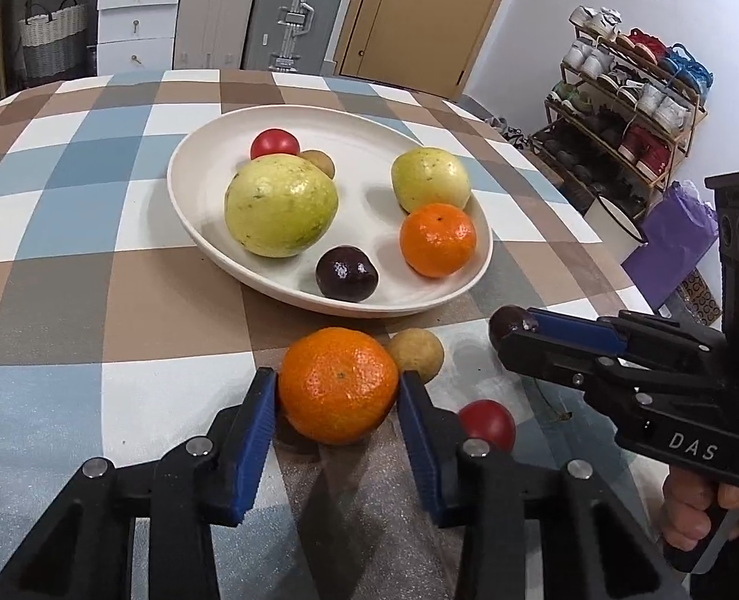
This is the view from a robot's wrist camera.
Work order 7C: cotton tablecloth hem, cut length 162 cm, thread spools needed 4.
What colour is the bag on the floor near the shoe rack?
Purple
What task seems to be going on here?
Grippers seem to be moving fruit between the table and a plate.
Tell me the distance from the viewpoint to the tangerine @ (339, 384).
110 millimeters
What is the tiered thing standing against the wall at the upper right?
It is a shoe rack filled with pairs of shoes.
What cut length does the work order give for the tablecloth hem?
The work order gives a cut length of 162 cm.
